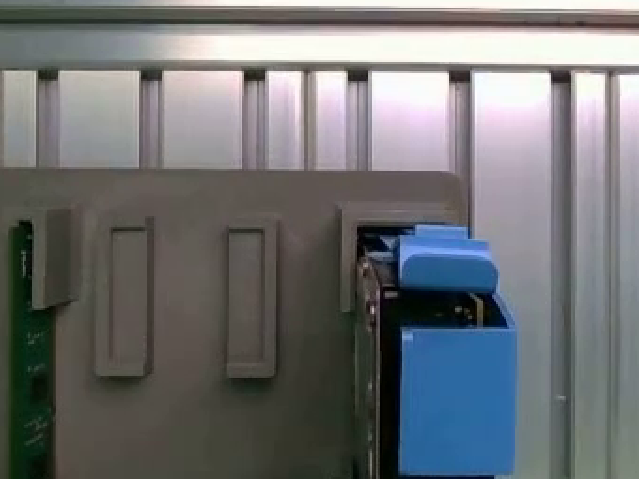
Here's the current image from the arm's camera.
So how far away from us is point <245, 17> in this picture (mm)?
286 millimeters
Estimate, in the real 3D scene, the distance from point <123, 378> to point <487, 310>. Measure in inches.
7.5 inches
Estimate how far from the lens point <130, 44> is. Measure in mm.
288 millimeters
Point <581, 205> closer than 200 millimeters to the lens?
No
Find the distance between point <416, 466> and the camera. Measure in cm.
11.9 centimeters
